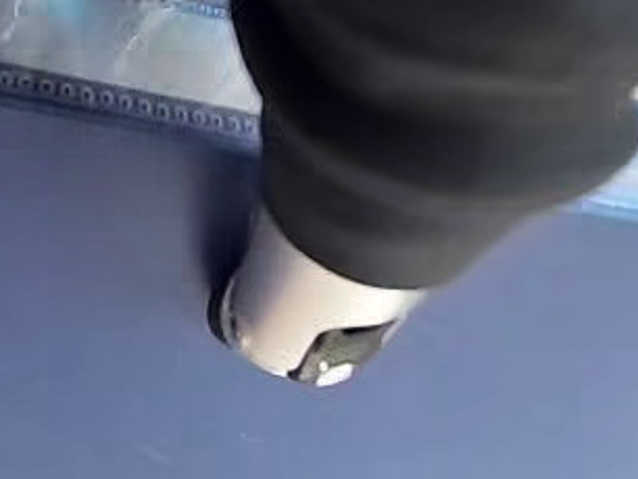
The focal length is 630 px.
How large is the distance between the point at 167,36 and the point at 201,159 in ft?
0.080

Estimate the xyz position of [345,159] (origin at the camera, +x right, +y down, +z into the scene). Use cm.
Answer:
(0.2, -0.8, 6.4)

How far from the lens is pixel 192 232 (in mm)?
86

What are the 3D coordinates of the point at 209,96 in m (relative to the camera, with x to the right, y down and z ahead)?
(-0.015, -0.019, 0.084)

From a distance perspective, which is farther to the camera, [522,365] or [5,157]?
[522,365]

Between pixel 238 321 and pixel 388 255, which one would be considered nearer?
pixel 388 255

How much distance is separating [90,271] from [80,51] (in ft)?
0.103

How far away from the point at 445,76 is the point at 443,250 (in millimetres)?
19

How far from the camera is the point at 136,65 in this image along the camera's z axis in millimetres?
84

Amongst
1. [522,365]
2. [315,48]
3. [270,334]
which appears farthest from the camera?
[522,365]

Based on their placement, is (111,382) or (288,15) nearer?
(288,15)

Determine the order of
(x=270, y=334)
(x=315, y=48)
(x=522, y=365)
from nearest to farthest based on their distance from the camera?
1. (x=315, y=48)
2. (x=270, y=334)
3. (x=522, y=365)

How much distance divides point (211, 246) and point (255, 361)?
20 mm

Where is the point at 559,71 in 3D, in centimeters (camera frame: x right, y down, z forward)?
(2.1, -1.5, 6.2)

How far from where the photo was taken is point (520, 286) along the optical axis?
10.8 centimetres

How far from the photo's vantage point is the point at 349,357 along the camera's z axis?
0.091 metres

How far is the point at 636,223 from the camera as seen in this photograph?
0.109 meters

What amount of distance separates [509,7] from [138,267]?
0.057 m

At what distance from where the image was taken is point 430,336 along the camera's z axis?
11.0 cm

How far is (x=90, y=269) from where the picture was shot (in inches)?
3.39

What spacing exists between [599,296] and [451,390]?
0.093ft

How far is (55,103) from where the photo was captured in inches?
2.91

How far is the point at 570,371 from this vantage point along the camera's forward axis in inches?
4.82
